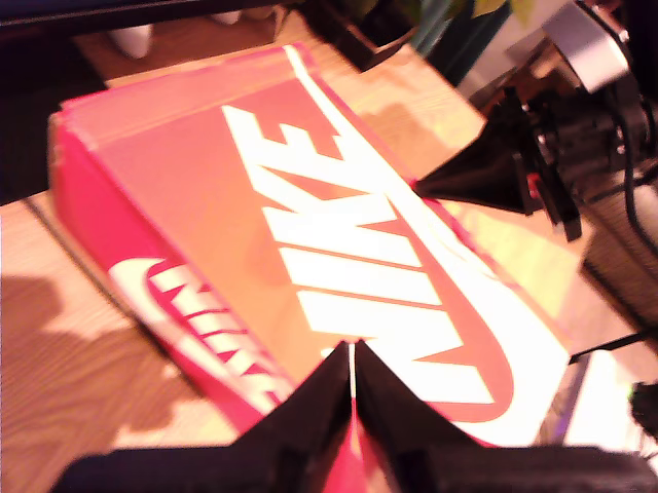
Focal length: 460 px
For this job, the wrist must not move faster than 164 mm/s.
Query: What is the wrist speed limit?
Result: 164 mm/s
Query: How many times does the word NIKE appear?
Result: The word NIKE appears two times.
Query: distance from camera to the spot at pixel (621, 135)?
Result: About 31.2 centimetres
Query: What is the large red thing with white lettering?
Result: A Nike shoebox
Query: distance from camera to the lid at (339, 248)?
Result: About 31.7 centimetres
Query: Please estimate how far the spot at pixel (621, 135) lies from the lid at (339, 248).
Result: About 20.2 centimetres
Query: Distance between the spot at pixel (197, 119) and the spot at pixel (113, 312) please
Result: About 15.3 centimetres
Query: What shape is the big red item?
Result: Rectangular, with flat sides
